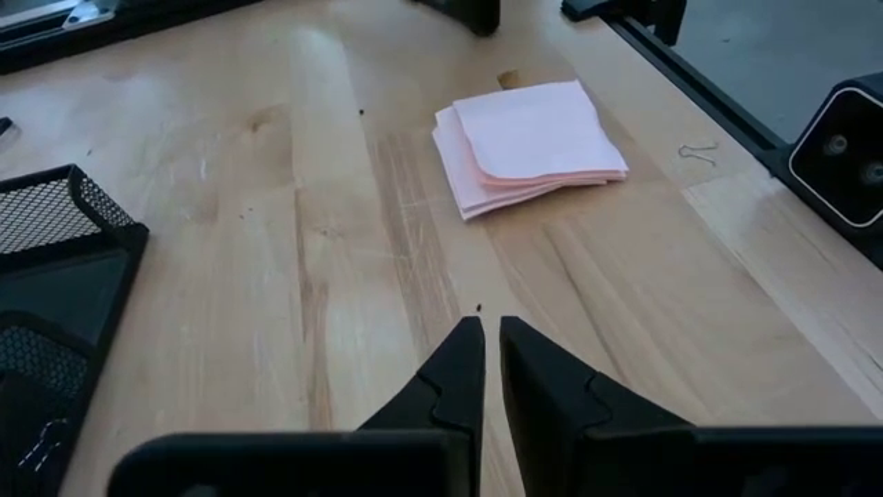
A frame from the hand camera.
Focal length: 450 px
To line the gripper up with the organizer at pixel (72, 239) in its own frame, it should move 22.0 centimeters left and 2.2 centimeters down.
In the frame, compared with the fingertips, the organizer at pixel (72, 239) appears higher.
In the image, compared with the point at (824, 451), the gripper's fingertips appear higher.
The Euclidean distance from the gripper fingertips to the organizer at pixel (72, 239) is 26.0 centimeters.
